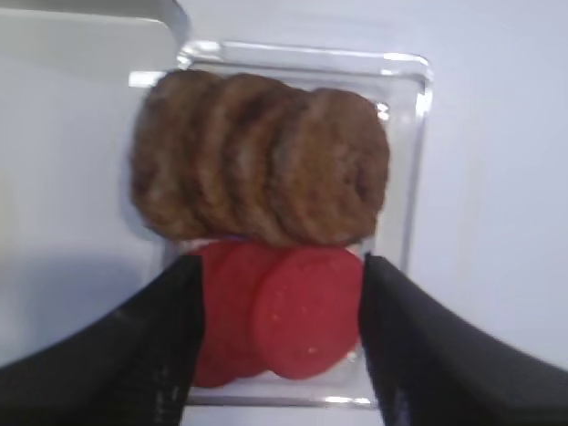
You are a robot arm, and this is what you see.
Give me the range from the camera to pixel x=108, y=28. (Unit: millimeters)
267mm
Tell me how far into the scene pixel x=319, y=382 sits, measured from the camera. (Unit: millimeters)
298mm
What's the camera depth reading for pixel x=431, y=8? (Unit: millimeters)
280mm
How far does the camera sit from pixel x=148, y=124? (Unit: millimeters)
198mm
